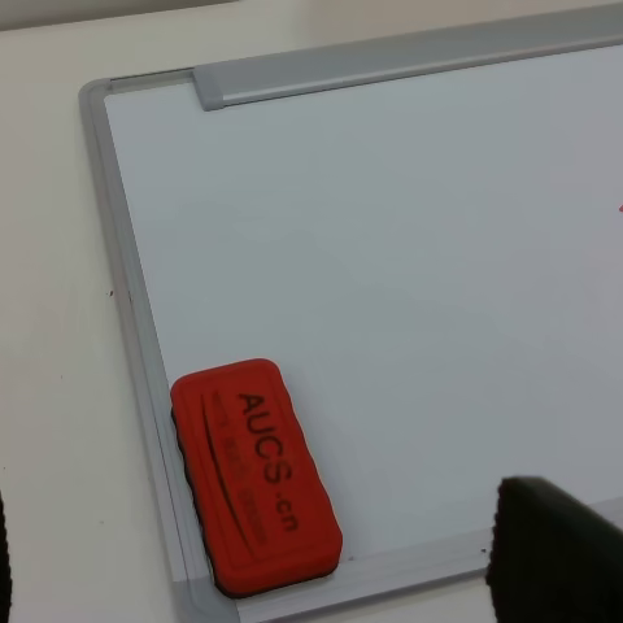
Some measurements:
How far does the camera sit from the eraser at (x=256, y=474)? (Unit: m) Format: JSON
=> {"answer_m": 0.36}
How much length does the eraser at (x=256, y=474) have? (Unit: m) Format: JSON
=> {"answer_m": 0.11}
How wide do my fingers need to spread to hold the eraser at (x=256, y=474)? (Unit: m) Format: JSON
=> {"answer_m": 0.06}
